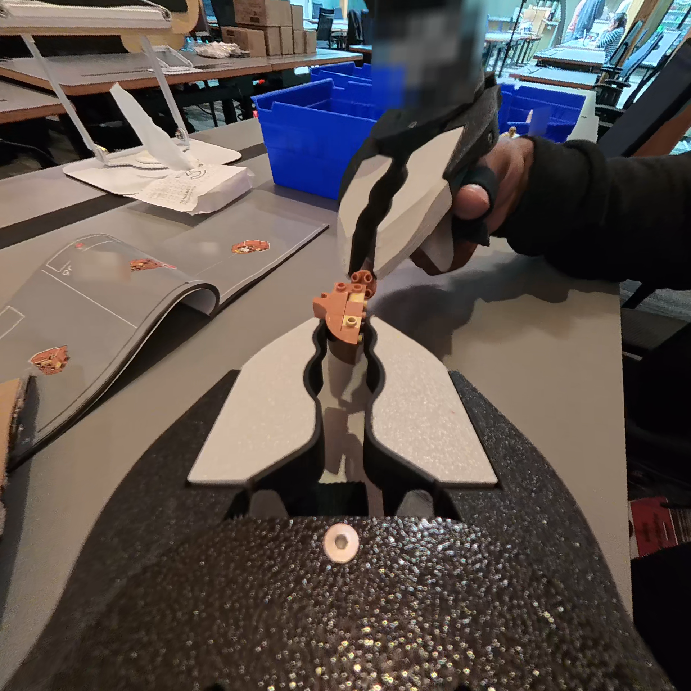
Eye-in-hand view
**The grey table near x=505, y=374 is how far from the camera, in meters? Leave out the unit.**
0.229

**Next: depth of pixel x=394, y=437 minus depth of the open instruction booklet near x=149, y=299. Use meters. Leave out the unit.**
-0.141

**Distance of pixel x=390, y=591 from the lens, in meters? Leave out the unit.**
0.044

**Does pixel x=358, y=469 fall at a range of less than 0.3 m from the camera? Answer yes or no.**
yes

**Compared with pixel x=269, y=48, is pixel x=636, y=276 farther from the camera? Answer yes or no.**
no

